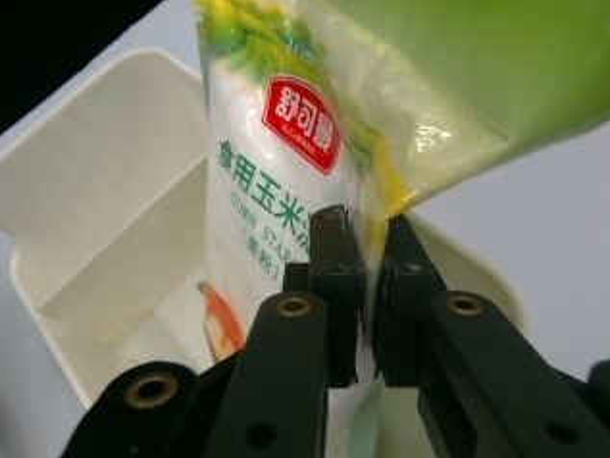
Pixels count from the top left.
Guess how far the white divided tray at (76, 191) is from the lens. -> roughly 24.4 cm
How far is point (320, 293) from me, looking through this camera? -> roughly 7.8 cm
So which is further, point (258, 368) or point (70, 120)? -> point (70, 120)
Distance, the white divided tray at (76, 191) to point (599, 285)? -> roughly 28.2 cm
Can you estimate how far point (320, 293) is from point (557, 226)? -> roughly 19.0 cm
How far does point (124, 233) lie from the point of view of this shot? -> roughly 21.1 cm
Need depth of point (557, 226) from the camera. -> roughly 21.5 cm
